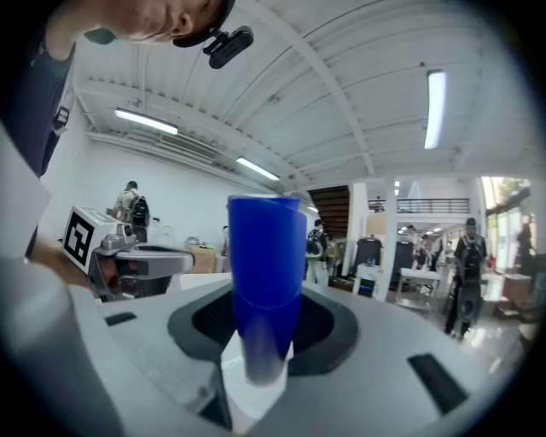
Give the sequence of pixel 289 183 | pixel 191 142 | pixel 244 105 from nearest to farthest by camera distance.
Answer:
pixel 244 105
pixel 191 142
pixel 289 183

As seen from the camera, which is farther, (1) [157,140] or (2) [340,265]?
(2) [340,265]

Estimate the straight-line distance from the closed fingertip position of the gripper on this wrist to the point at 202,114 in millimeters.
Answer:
2509

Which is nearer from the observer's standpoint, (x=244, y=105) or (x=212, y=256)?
(x=244, y=105)

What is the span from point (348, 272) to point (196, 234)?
3999mm

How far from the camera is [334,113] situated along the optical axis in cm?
136.7

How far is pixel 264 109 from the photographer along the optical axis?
153.7 centimetres

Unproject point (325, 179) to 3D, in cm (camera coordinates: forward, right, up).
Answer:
(319.3, 160.1, 108.1)

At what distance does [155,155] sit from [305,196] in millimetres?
5001

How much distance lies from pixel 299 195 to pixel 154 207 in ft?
14.801

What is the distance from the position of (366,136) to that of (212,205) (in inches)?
148.09

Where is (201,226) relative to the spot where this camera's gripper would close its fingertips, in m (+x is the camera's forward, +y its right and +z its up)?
(3.154, -1.712, -0.127)

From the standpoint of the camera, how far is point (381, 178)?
2213mm

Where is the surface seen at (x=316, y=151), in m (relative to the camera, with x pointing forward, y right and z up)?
(2.310, 1.026, 1.374)

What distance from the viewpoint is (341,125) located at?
1539 mm

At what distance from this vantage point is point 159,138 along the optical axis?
6.272ft

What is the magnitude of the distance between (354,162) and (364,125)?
3.493 ft

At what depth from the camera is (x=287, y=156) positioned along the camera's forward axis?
269.1cm

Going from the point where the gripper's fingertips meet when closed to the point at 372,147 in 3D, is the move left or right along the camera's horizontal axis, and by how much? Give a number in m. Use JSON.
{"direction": "right", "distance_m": 1.918}

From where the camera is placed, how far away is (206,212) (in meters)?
3.346

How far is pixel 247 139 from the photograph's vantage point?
2187 mm

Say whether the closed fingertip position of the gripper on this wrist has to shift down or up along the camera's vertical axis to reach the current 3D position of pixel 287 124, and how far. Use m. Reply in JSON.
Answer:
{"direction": "up", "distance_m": 1.577}

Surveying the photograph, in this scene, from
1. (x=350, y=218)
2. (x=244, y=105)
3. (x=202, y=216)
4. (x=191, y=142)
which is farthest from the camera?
(x=202, y=216)

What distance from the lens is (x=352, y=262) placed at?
2932 mm

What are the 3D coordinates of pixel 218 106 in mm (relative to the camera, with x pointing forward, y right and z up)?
(1512, -709, 1722)

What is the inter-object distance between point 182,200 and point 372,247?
182.81 inches

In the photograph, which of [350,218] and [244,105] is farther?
[350,218]
